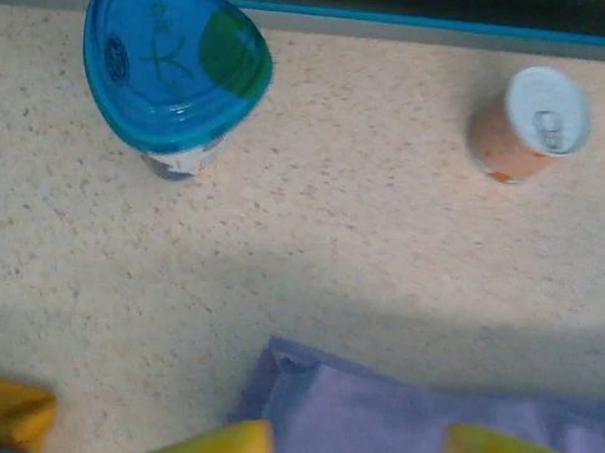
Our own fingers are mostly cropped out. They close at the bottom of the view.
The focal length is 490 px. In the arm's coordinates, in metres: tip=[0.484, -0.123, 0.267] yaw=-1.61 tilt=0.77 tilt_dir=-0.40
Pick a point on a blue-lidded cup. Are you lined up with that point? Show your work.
Blue-lidded cup: pixel (178, 65)
Spot straight below the gripper: (236, 406)
Error right in the picture ≈ -0.050 m
Error up in the picture ≈ 0.177 m
Picture right, in the arm's axes = (cos(yaw), sin(yaw)) = (cos(-1.61), sin(-1.61)) = (-0.039, -0.999)
Picture up, in the arm's axes = (-sin(yaw), cos(yaw)) = (0.999, -0.039)
Move = error right × picture right + error up × picture up = -0.050 × (-0.039, -0.999) + 0.177 × (0.999, -0.039) = (0.179, 0.043) m
Target = tip + move = (0.484, -0.123) + (0.179, 0.043) = (0.663, -0.080) m
Distance to move = √(0.179² + 0.043²) = 0.184 m
Lined up (within 0.02 m)? 0.184 ≥ 0.02, so no
